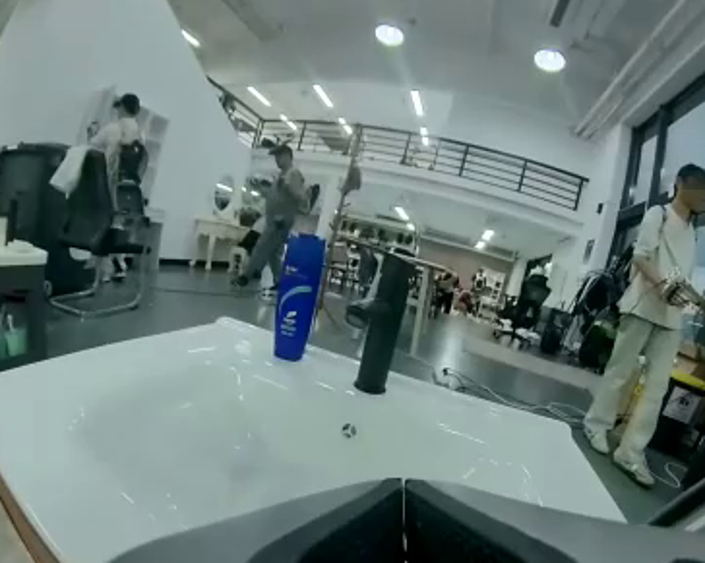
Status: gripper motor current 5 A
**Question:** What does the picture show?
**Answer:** A white sink with a black faucet and a blue bottle, in a large bright room with several people in the background.

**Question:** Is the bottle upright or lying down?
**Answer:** Upright

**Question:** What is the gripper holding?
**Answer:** Nothing

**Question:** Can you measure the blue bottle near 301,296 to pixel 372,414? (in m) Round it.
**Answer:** Looks like 0.2 m.

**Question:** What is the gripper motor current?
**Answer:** 5 A

